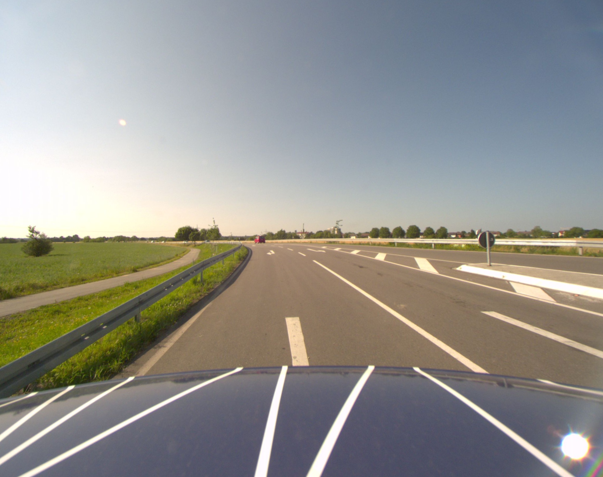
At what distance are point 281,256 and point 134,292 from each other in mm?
9245

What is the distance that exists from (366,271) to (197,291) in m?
6.72

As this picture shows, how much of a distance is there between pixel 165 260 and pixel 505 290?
38.3m

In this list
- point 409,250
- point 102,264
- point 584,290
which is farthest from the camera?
point 102,264

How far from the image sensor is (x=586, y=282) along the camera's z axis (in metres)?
6.99

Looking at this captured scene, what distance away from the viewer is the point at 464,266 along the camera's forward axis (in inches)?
451

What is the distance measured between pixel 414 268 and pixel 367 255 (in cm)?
611

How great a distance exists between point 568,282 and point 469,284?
7.00ft

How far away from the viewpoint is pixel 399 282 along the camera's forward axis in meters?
8.44

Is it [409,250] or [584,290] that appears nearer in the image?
[584,290]

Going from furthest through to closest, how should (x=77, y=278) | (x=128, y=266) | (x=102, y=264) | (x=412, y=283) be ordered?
(x=102, y=264)
(x=128, y=266)
(x=77, y=278)
(x=412, y=283)

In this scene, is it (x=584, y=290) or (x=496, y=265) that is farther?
(x=496, y=265)

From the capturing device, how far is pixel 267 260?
53.1 feet

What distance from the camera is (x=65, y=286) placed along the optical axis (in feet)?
46.1

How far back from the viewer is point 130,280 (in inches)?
669

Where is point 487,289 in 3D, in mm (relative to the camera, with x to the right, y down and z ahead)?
(4916, 1363, 7148)

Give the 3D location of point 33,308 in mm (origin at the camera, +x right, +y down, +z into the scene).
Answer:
(-9812, 2551, 8733)

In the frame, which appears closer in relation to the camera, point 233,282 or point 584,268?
point 233,282

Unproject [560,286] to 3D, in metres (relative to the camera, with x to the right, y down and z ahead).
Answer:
(6.44, 1.18, 6.83)

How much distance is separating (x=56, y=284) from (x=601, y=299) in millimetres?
22266

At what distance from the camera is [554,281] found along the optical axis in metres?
7.34

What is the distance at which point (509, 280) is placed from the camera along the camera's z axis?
25.8 feet

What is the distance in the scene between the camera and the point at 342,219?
4585 centimetres
